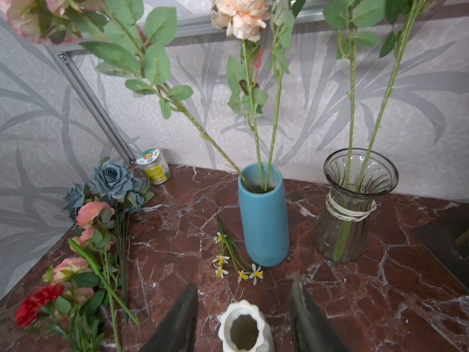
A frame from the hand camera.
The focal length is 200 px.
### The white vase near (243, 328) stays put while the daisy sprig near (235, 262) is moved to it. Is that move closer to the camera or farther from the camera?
closer

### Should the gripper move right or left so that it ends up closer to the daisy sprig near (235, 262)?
left

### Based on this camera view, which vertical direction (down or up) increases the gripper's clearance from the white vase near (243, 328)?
up

